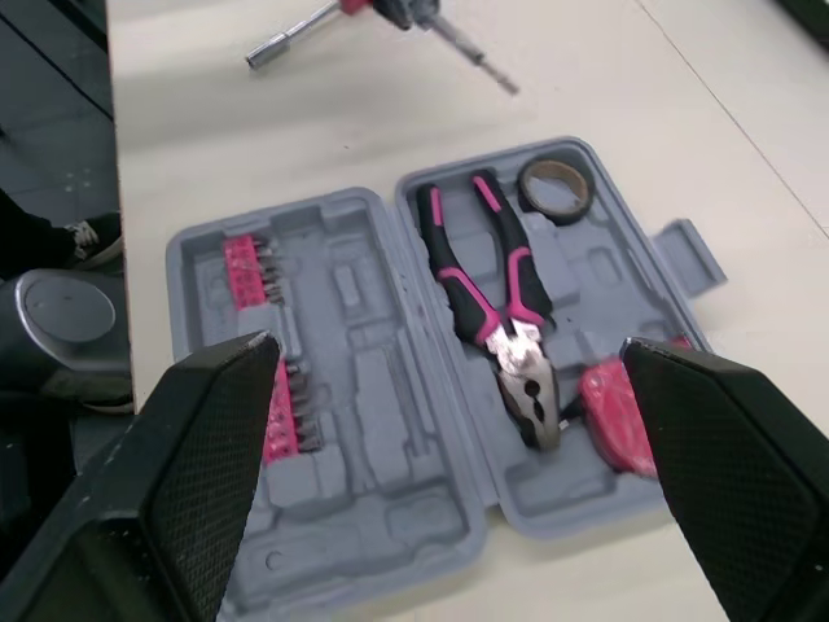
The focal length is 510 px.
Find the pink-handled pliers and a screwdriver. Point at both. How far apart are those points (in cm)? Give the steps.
Pink-handled pliers: pixel (527, 382), depth: about 23.1 cm
Screwdriver: pixel (402, 18), depth: about 22.0 cm
Difference in the image plane: about 17.1 cm
Depth difference = 23.1 - 22.0 = 1.1 cm
Straight-line distance = sqrt(difference in the image plane^2 + depth difference^2) = sqrt(17.1^2 + 1.1^2) = 17.1 cm
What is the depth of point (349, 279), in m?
0.261
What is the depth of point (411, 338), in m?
0.238
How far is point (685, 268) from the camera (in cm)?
24.4
